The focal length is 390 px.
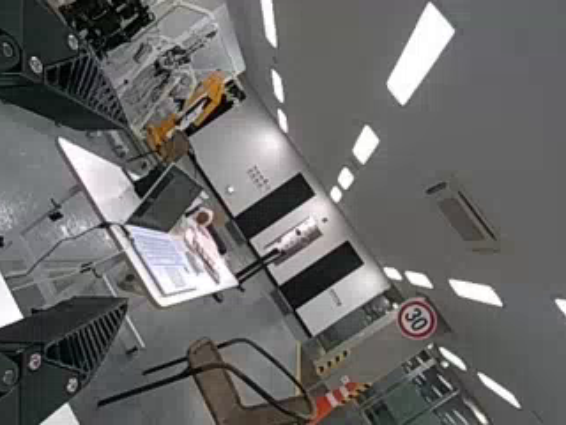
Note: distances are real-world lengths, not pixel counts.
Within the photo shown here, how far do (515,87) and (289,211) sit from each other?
7.16 meters

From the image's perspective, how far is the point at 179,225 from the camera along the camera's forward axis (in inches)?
66.60

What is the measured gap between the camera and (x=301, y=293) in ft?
31.20

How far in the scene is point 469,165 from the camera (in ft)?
11.32

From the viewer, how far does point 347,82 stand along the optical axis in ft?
15.33

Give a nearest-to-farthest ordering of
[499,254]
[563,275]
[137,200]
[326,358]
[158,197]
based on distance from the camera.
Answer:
[158,197] < [137,200] < [563,275] < [499,254] < [326,358]

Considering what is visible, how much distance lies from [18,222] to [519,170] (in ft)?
10.76

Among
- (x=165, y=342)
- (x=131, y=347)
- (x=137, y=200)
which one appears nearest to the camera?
(x=137, y=200)

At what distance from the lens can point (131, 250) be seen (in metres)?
1.05

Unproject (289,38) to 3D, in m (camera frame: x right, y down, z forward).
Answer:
(0.080, -2.501, 5.493)

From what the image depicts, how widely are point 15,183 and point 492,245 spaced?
4067 millimetres

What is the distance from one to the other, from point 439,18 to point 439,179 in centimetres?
201.6

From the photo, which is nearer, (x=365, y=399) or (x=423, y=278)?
(x=423, y=278)

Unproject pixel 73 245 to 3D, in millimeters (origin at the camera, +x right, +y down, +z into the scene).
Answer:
(-1314, 205, 2317)

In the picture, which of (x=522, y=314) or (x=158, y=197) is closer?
(x=158, y=197)

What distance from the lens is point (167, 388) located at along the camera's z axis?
87.97 inches

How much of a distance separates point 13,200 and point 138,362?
1.14 m

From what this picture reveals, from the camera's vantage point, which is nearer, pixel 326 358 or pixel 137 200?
pixel 137 200

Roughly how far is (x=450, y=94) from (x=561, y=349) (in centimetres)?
293.0

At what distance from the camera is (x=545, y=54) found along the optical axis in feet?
6.88

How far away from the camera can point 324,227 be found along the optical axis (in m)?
9.54

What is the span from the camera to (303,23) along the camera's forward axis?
4767mm

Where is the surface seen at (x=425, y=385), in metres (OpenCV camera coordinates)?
(3.579, 4.368, 9.918)
